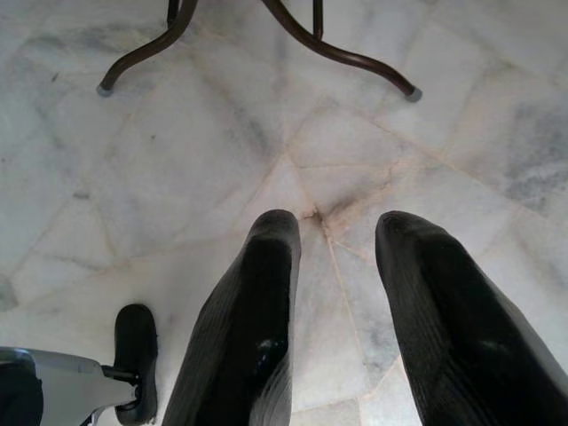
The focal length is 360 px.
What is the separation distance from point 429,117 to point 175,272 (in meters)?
0.567

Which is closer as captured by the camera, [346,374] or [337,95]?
[346,374]

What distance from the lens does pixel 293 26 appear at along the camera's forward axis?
0.548 meters

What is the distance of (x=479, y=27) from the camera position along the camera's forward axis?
794 millimetres

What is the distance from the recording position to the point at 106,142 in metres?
0.710

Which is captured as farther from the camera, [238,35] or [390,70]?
[238,35]

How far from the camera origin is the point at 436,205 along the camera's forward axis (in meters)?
0.661

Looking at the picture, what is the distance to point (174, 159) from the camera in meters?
0.694

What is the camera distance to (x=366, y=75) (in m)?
0.722

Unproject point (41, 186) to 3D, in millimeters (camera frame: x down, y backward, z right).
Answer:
(-45, -696, -483)

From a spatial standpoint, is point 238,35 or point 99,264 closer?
point 99,264

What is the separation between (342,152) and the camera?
68.7 centimetres

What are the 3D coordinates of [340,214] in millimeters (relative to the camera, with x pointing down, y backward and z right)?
(9, -661, 100)

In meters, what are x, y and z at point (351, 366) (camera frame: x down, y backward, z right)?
(0.267, -0.603, 0.111)

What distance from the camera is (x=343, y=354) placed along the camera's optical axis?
0.609 meters

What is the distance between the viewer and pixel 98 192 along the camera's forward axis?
687mm

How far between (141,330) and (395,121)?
1.981ft

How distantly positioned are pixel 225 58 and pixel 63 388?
2.094 ft

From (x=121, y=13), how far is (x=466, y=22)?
78.2 centimetres

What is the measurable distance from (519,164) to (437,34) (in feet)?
1.085

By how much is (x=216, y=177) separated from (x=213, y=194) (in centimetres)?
3.4
